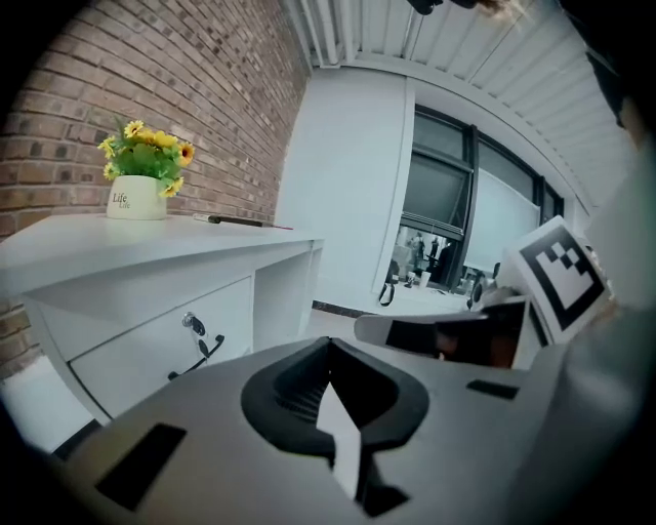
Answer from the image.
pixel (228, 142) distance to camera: 638 mm
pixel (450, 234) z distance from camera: 1478 mm
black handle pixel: (213, 350)
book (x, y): not found
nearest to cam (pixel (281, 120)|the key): the key
